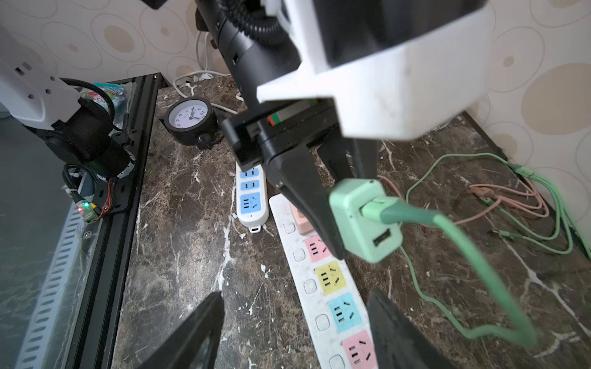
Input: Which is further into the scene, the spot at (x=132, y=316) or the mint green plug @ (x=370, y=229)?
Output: I think the spot at (x=132, y=316).
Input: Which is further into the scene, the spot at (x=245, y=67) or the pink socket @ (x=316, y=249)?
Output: I think the pink socket @ (x=316, y=249).
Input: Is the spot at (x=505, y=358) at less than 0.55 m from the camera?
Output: yes
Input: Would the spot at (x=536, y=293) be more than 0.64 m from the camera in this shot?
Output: no
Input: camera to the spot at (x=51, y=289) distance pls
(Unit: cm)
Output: 32.4 cm or so.
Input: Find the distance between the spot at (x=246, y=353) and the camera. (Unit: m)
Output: Estimated at 0.276 m.
